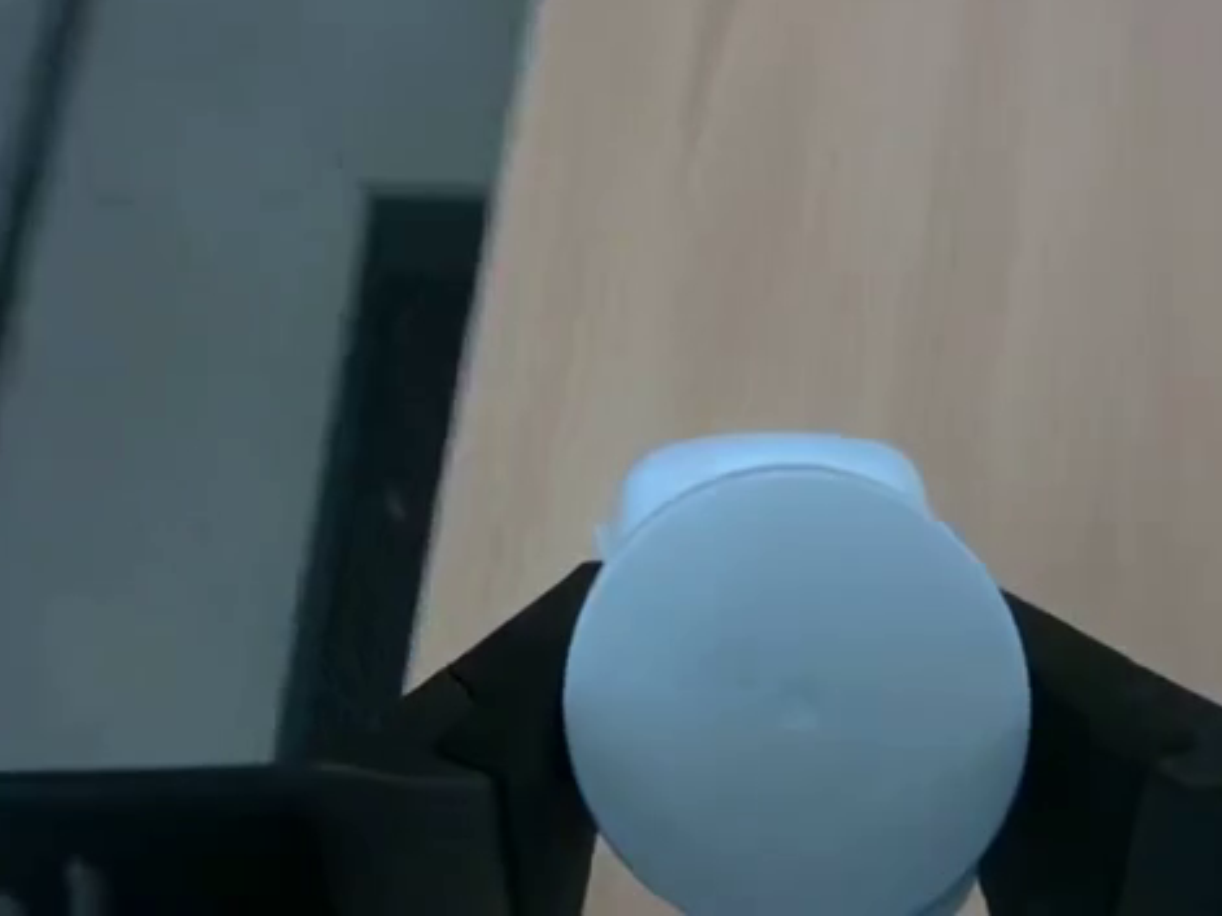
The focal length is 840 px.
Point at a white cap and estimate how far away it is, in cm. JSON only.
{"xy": [797, 665], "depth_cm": 7.3}
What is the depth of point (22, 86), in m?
1.356
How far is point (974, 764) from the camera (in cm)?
7.3
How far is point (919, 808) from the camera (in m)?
0.073
